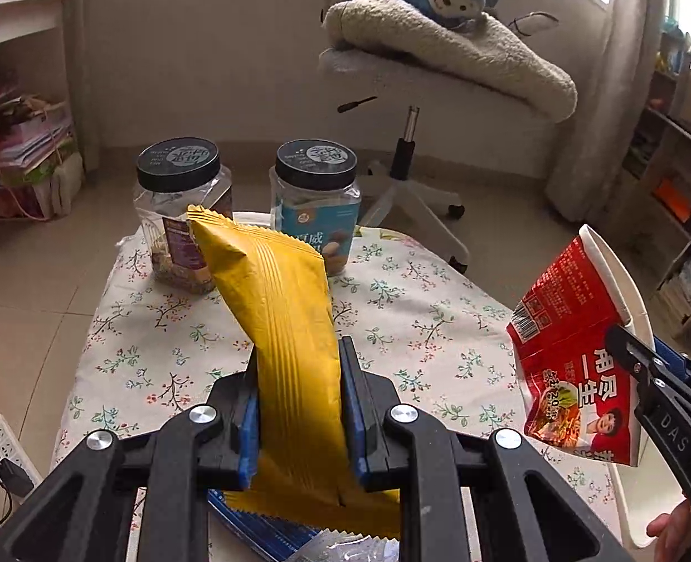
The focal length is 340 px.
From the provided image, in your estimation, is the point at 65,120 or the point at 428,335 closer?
the point at 428,335

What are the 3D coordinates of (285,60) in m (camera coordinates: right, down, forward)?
(-0.187, -0.751, 0.988)

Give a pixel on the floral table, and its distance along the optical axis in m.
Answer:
[422, 320], 0.427 m

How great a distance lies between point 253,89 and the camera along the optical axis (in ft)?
3.41

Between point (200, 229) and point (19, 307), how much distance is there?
0.90 metres

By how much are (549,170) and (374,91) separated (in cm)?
133.2

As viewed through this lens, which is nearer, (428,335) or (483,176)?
(428,335)

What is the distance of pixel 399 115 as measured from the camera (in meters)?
1.20

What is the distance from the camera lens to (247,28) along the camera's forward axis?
87.7 cm

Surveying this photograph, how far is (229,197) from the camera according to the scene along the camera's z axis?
15.01 inches

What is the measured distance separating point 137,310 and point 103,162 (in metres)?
1.10

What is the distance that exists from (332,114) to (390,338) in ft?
3.35

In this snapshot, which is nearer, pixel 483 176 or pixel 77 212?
pixel 77 212

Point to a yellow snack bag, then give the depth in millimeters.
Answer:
(280, 337), 92 millimeters

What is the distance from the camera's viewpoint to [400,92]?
0.56m

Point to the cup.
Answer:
[573,348]

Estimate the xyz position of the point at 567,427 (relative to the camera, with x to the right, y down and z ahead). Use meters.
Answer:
(0.147, 0.095, 0.174)

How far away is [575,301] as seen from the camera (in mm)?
186

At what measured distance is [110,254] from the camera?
774 millimetres

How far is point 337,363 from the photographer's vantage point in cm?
9.9
